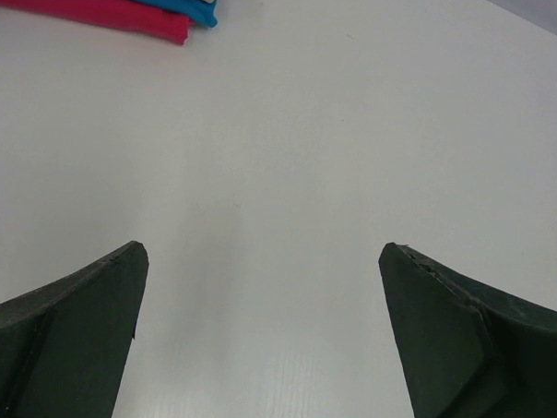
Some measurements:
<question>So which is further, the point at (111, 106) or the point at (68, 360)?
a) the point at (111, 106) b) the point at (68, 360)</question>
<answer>a</answer>
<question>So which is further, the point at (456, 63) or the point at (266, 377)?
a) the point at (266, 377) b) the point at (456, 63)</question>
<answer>b</answer>
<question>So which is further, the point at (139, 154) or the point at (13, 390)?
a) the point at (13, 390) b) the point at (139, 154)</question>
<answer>b</answer>
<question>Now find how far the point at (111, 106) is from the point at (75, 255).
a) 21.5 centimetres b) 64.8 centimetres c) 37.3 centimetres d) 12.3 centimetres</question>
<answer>d</answer>
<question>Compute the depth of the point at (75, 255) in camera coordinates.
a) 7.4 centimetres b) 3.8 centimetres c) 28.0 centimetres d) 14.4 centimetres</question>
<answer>c</answer>
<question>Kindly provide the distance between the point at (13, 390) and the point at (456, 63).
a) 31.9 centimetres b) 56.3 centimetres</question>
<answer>b</answer>
